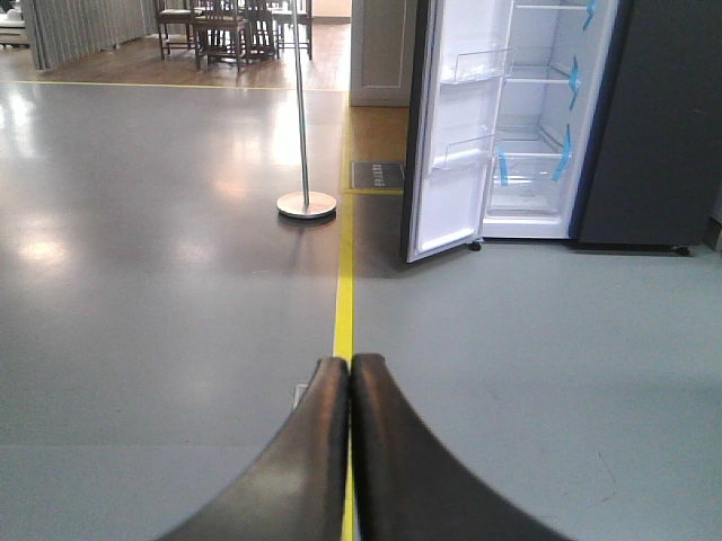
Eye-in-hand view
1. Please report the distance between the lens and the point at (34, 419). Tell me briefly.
Its depth is about 136 centimeters.
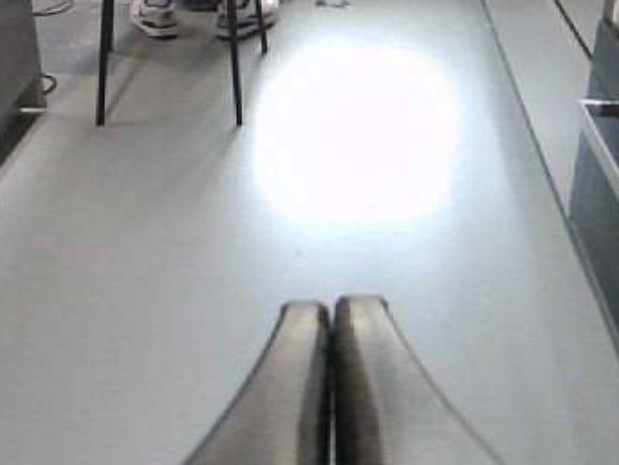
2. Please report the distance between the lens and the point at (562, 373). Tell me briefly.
Its depth is about 149 centimeters.
